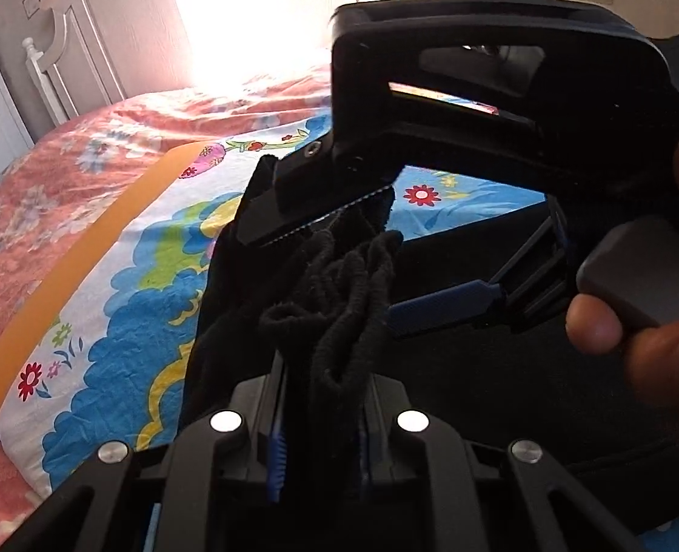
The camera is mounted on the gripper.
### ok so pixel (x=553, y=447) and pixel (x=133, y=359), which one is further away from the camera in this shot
Pixel (x=133, y=359).

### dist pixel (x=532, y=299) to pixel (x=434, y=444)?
10.1 centimetres.

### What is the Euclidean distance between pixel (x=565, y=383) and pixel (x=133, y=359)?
31.9 centimetres.

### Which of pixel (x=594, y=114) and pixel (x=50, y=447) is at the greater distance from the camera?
Pixel (x=50, y=447).

